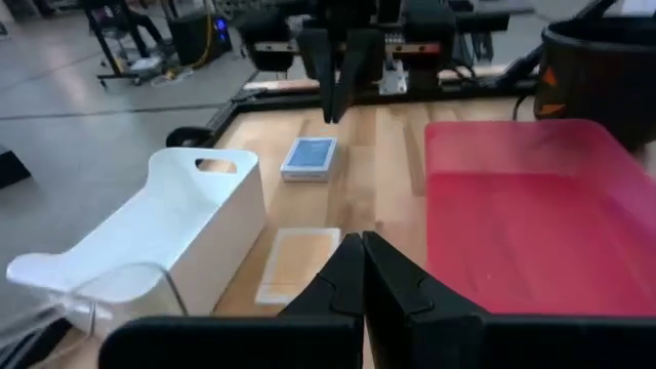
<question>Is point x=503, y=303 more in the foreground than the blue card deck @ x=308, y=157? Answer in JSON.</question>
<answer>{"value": true}</answer>
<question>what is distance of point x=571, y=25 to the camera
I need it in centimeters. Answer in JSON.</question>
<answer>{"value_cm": 46.4}</answer>
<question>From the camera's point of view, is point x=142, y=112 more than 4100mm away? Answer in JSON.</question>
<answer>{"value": false}</answer>
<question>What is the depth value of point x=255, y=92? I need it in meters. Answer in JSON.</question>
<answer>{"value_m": 0.701}</answer>
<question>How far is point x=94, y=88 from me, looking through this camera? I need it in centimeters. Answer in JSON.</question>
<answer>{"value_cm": 373.4}</answer>
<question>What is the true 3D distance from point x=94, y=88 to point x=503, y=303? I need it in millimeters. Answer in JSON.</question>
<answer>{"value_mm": 4632}</answer>
